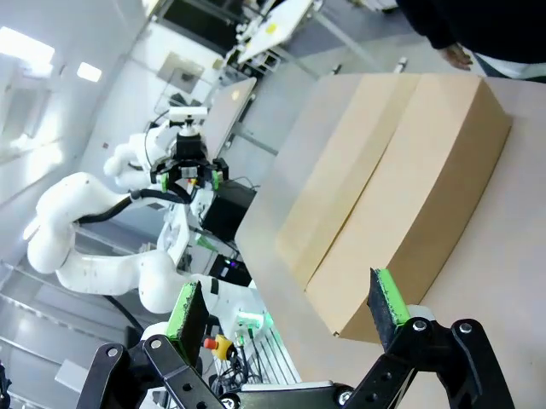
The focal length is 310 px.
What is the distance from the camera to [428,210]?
0.307 metres

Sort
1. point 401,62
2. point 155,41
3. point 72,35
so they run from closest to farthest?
1. point 401,62
2. point 72,35
3. point 155,41

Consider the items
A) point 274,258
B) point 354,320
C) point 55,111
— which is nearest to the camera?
point 354,320

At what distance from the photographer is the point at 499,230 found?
0.303 meters

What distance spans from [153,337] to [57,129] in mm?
4958

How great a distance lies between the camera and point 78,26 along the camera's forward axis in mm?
2735

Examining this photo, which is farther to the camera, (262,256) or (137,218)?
(137,218)

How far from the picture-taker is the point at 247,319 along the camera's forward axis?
895mm

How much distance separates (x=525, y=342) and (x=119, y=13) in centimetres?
553.5

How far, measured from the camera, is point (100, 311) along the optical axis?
3.728 metres

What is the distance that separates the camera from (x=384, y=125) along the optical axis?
1.308ft

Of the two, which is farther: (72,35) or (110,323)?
(110,323)

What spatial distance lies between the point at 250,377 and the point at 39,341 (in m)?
3.517

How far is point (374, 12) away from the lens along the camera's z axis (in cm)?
234.1

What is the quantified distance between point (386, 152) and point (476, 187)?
12.6 cm

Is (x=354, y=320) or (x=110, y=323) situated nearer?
(x=354, y=320)

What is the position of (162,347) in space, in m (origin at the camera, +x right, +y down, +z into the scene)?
(-0.038, 0.046, 0.093)

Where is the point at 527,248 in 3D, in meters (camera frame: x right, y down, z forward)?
(0.286, 0.042, 0.262)

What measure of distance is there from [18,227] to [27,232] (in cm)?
48.8

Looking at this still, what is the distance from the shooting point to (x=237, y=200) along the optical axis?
6.781 feet

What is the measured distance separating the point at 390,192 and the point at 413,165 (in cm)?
4.3

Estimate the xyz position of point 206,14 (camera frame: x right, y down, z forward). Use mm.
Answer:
(-1480, -4315, 5702)

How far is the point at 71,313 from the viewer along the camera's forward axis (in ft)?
11.056
